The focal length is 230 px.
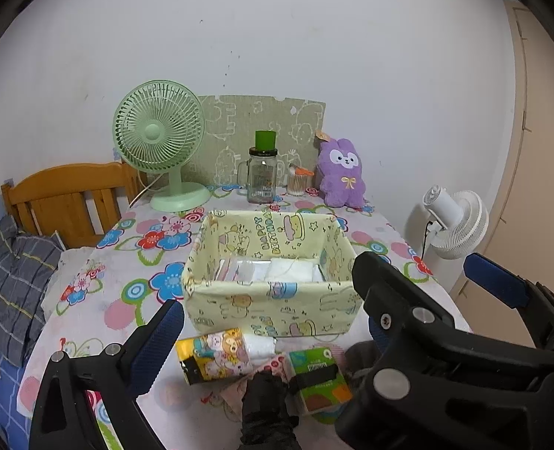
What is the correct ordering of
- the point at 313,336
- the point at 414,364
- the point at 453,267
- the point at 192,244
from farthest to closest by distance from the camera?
the point at 453,267
the point at 192,244
the point at 313,336
the point at 414,364

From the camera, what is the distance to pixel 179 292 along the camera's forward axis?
31.5 cm

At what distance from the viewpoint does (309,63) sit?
550 millimetres

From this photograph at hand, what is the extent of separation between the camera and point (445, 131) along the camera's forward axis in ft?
2.23

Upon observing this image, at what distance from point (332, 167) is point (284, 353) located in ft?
1.68

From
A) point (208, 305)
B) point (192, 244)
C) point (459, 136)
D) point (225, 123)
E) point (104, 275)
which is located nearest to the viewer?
point (208, 305)

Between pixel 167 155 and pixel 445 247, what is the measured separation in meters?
0.90

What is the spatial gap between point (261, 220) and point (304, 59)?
1.761 feet

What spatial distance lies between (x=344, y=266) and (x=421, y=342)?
0.777 feet

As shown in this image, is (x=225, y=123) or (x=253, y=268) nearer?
(x=253, y=268)

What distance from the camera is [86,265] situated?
32.9 cm

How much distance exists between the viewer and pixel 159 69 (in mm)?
498

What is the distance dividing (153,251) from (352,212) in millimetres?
500

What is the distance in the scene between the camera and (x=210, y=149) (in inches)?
25.80

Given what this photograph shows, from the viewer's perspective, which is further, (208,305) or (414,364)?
(208,305)

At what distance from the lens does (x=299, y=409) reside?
16.6cm

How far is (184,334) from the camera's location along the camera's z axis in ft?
0.83

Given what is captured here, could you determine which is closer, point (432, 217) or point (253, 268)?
point (253, 268)

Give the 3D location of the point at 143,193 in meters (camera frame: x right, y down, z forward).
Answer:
(-0.428, -0.106, 0.638)

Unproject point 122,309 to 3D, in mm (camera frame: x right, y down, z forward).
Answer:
(-231, 123, 265)

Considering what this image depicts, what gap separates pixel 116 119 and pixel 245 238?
1.305 feet

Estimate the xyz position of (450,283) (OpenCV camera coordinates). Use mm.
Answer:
(1108, 355, 1104)

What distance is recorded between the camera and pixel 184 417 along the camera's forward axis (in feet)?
0.51
